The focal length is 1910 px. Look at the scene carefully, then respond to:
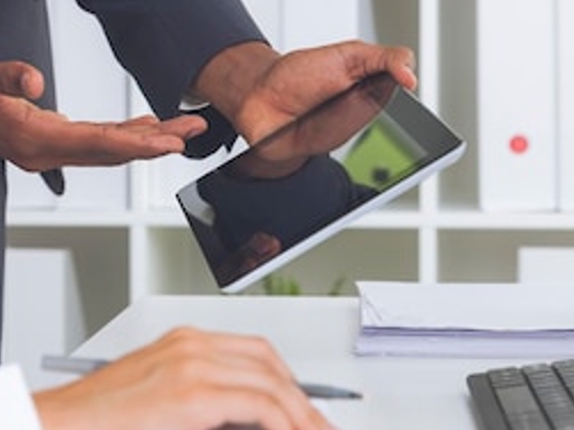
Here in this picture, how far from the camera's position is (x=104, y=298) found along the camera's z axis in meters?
2.91

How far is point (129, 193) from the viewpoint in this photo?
8.71ft

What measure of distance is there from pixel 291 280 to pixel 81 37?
46cm

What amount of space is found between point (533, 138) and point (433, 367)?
135 centimetres

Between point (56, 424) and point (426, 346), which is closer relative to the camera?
point (56, 424)

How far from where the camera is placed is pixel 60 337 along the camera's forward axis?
2674 mm

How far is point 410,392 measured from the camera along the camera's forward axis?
1.21 metres

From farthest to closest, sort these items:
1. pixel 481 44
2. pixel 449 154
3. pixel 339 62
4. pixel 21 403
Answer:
pixel 481 44, pixel 339 62, pixel 449 154, pixel 21 403

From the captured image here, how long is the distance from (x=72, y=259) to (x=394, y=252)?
505 mm

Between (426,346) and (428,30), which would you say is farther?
(428,30)

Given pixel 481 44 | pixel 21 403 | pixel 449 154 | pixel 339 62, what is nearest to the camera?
pixel 21 403

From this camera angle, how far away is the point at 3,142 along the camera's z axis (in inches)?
58.9

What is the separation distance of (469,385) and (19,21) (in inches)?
29.3

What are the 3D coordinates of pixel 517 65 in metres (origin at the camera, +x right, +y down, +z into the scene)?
(0.31, -0.20, 2.59)

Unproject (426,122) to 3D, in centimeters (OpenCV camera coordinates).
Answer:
(9, -6, 128)

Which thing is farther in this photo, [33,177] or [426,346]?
[33,177]

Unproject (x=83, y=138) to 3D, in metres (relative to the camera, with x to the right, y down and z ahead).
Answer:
(-0.15, -0.06, 1.41)

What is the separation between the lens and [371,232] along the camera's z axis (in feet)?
9.53

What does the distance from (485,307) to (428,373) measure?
7.5 inches

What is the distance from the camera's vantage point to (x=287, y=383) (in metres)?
0.97

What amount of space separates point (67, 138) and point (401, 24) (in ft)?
4.89

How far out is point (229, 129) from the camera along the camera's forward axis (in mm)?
1610

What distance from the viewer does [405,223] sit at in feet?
8.61
